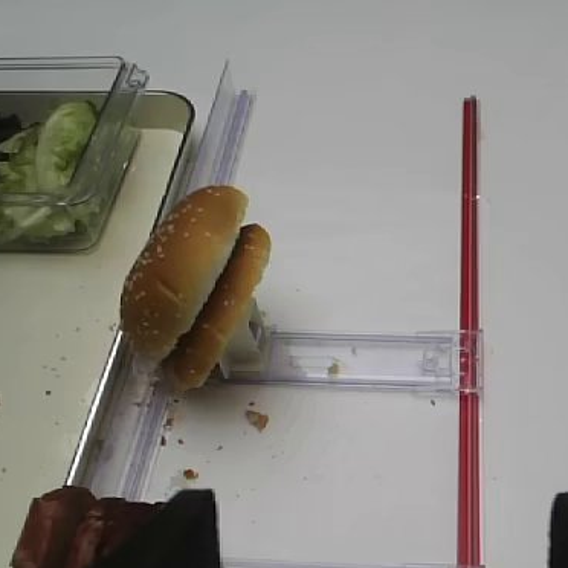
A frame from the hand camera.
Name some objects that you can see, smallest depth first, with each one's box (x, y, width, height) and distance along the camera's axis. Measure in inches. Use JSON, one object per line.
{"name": "sesame burger bun", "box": [121, 186, 128, 176], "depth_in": 12.3}
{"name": "sandwich", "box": [121, 186, 151, 205], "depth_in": 12.4}
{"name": "sesame burger bun", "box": [163, 224, 109, 167], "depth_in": 13.3}
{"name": "clear plastic shelf divider", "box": [214, 328, 268, 66], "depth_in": 15.6}

